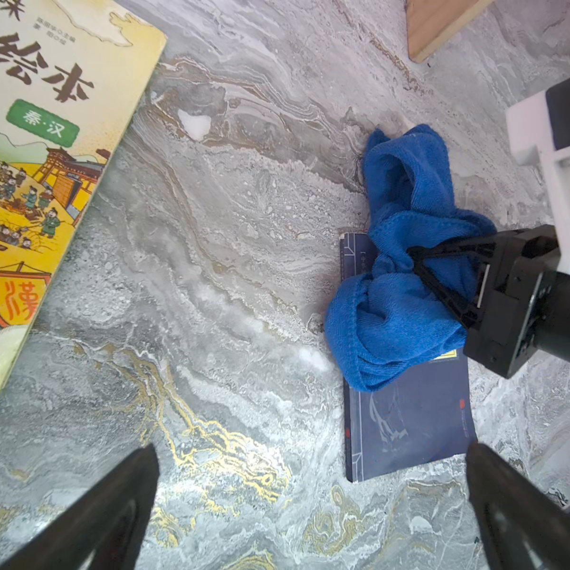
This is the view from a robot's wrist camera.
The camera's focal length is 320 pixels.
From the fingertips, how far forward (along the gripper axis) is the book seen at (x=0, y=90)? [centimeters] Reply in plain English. The approach depth from the fingertips to the book seen at (x=0, y=90) is about 13.3cm.
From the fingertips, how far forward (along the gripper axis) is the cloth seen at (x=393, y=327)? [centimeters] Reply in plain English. The approach depth from the fingertips to the cloth seen at (x=393, y=327) is about 12.2cm.
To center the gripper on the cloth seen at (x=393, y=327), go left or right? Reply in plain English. To center on the cloth seen at (x=393, y=327), the arm must translate right.
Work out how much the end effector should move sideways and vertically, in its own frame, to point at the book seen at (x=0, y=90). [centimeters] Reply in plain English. In gripper coordinates, pointing the fingers straight at the book seen at (x=0, y=90) calls for a shift of 16.7cm left and 9.6cm up.
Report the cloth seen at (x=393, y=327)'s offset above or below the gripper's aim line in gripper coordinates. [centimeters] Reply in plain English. The TCP, moving up or down in the gripper's own frame to center on the cloth seen at (x=393, y=327), needs to go 4.0cm down.
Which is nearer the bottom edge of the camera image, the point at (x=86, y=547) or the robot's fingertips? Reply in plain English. The point at (x=86, y=547) is closer to the bottom edge than the robot's fingertips.
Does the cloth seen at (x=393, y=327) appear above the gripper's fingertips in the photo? Yes.
